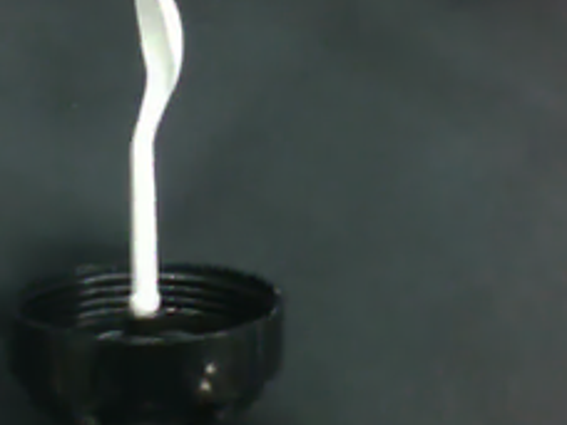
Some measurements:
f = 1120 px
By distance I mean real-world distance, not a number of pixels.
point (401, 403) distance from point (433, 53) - 10.0 centimeters.
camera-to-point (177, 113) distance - 30.7 centimeters.
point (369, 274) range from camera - 31.3 centimeters.
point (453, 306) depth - 31.7 centimeters.
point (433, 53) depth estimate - 32.8 centimeters.
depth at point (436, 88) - 32.7 centimeters.
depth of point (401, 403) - 30.9 centimeters.
